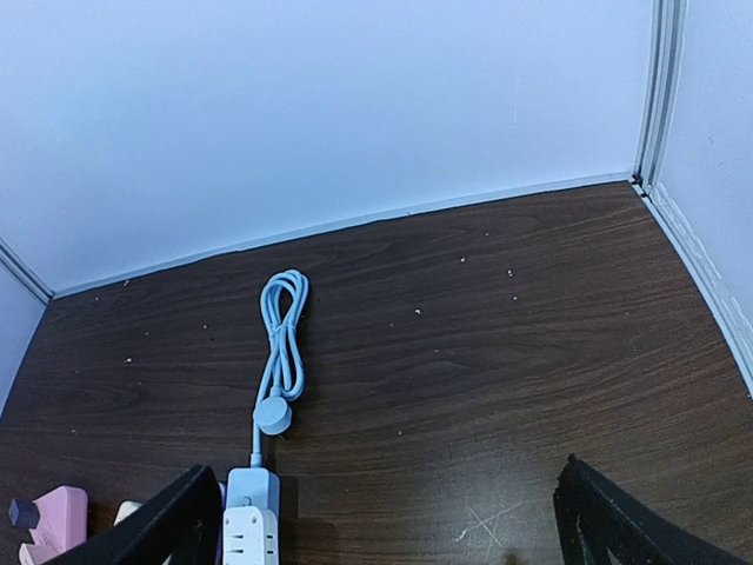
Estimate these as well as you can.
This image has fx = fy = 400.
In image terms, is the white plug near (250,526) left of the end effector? yep
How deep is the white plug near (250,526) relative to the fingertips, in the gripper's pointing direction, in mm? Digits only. 99
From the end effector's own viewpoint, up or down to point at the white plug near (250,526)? down
